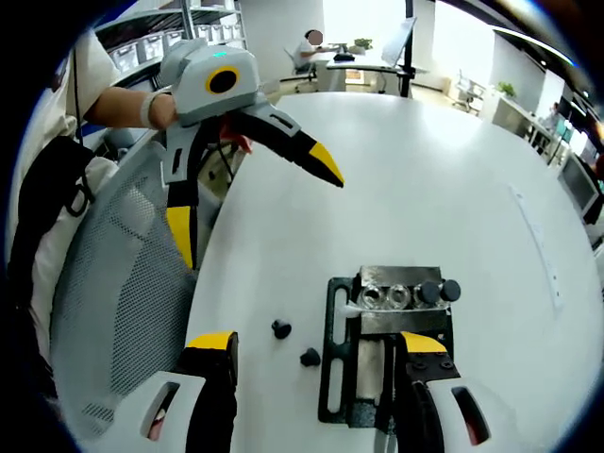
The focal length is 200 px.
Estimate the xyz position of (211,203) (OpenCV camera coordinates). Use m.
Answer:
(-0.156, -0.059, 0.282)

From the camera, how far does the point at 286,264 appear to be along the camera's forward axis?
22.6cm

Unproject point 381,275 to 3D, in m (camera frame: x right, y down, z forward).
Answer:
(0.060, 0.030, 0.165)

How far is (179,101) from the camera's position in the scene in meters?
0.101

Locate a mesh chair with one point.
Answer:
[112,310]

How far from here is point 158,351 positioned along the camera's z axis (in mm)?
171

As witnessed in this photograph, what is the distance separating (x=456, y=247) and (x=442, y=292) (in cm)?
12.4

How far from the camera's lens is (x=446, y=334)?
158 mm

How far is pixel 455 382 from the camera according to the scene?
6.4 cm

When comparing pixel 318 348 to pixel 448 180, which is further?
pixel 448 180

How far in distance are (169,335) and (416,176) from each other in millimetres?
441

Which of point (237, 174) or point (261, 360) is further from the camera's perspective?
point (237, 174)

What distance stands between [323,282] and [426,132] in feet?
1.433

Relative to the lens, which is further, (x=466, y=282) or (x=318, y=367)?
(x=466, y=282)

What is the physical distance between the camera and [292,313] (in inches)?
7.71

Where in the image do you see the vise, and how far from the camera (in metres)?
(371, 368), 0.139 metres

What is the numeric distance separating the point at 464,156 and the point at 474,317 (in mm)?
360

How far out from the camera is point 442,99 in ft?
8.942

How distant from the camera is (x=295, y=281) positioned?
214 mm
